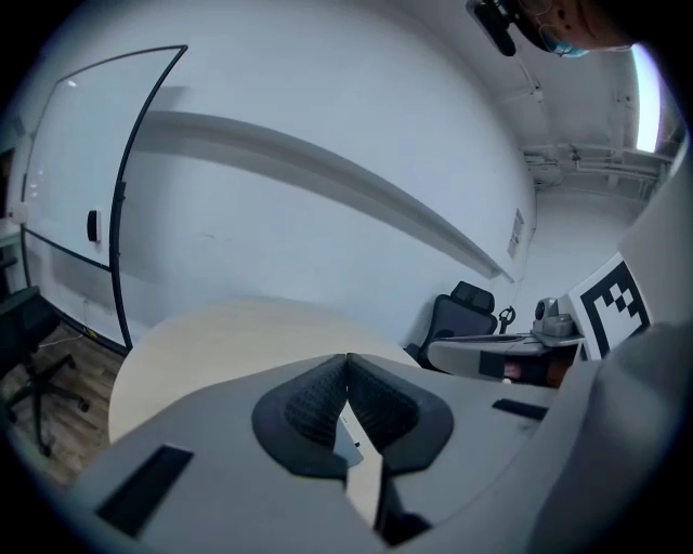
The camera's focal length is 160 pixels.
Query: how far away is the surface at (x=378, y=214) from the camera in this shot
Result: Close to 98.1 cm.
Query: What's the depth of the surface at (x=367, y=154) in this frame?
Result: Around 67.9 cm.
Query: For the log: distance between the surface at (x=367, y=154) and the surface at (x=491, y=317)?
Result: Around 153.2 cm.
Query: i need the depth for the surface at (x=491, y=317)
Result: About 110.9 cm from the camera.
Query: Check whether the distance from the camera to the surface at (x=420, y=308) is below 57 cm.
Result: nope
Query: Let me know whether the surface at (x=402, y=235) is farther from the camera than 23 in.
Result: yep
